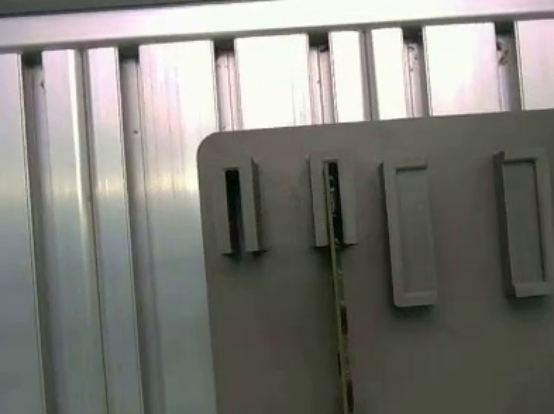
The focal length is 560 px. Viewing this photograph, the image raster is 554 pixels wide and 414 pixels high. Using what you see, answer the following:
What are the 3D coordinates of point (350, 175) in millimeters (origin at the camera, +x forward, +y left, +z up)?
(203, -27, 11)

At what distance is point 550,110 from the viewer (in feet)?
0.730

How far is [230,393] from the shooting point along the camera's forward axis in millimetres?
221

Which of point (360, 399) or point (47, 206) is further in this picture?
point (47, 206)

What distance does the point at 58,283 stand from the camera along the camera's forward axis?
0.776 ft

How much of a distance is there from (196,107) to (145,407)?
126 mm

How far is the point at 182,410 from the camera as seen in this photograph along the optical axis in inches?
9.01

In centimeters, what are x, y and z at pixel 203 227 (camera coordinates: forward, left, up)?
(22.8, 2.9, -0.9)

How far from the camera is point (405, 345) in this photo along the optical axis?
21.8 centimetres

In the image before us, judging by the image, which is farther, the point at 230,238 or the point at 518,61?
the point at 518,61

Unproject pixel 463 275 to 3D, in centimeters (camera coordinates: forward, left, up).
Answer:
(21.9, -7.5, -2.8)

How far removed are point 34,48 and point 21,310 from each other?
0.109 metres

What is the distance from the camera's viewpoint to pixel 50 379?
233 mm

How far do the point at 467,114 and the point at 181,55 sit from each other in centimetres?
12.1

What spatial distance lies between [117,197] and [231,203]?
0.057 meters

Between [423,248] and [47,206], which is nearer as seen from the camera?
[423,248]

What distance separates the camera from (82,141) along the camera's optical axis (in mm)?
241

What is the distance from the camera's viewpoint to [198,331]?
231 mm

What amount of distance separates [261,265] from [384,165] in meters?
0.063

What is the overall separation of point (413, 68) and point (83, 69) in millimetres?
139

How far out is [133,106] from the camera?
0.244 metres
